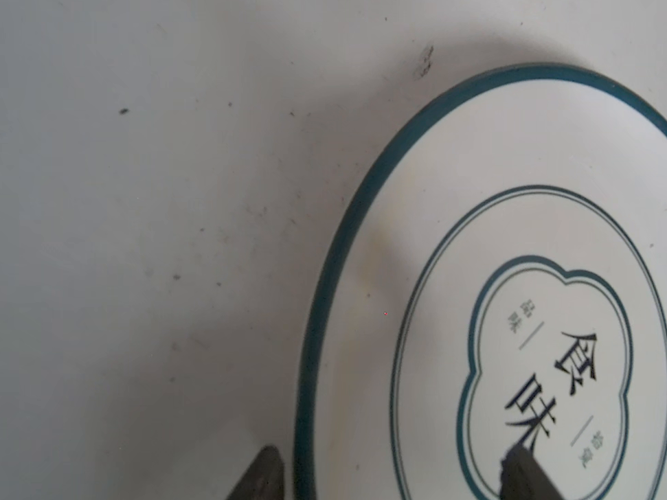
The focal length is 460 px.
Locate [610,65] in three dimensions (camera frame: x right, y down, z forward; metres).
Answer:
(0.109, -0.067, 0.164)

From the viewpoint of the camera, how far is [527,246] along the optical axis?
13.9 cm

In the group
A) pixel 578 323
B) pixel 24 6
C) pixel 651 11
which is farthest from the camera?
pixel 651 11

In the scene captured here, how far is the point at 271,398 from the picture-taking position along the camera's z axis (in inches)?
4.62

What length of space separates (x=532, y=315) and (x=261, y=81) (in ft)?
0.337

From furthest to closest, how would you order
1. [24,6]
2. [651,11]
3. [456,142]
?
[651,11], [456,142], [24,6]

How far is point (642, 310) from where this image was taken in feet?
0.516

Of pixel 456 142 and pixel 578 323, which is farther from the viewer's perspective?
pixel 578 323

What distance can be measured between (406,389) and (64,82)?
4.09 inches

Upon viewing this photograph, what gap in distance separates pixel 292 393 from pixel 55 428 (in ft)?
0.157

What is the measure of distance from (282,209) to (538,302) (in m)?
0.084

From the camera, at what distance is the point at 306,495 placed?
4.21 inches

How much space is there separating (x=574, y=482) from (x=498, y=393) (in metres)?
0.041

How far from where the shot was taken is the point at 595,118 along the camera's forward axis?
14.0 centimetres

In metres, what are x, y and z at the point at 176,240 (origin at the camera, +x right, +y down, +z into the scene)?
(-0.034, -0.003, 0.111)

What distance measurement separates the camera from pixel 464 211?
12.9 cm

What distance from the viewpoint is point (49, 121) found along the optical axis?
0.338 ft

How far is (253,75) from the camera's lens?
117mm

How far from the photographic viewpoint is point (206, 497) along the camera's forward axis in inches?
4.40

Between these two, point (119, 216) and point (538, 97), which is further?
point (538, 97)

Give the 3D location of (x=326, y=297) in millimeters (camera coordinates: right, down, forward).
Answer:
(-1, 10, 113)

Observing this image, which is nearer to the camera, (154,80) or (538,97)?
(154,80)

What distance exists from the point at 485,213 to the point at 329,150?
0.160 feet
